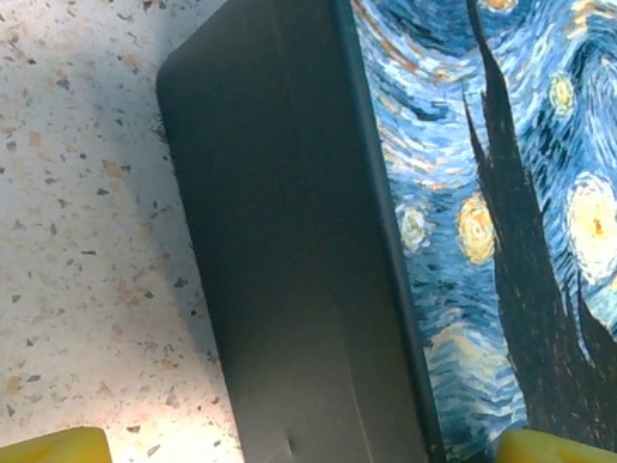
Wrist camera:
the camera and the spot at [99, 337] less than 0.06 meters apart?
nope
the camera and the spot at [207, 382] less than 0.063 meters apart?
nope
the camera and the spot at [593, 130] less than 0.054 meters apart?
nope
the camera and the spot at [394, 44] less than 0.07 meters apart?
nope
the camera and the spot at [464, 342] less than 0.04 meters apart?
nope
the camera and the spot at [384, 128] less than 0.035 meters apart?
nope
